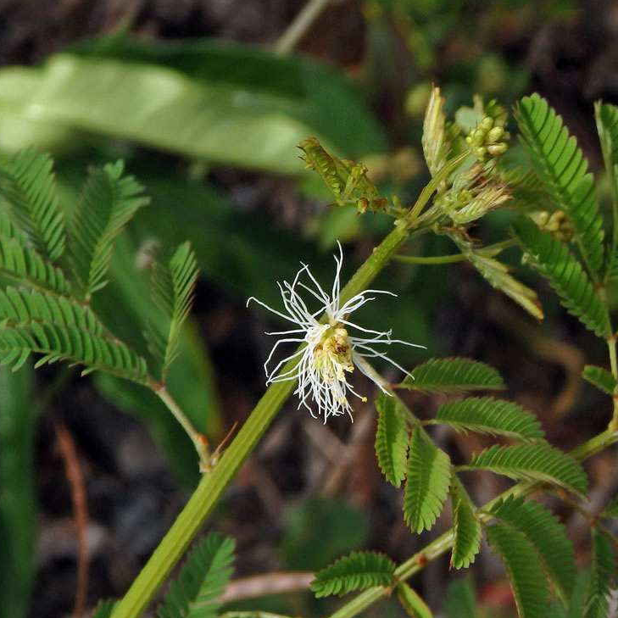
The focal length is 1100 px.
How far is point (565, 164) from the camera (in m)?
0.135
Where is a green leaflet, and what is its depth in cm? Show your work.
Position in the image: (563, 175)
Edges: (528, 96), (601, 277)
Apparent size = √((601 − 528)² + (277 − 96)²) = 195 px
Actual size ≈ 2.4 cm
Depth = focal length × actual size / apparent size = 1100 × 2.4 / 195 = 13.5 cm
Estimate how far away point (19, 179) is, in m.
0.151
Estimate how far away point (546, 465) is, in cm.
13.1
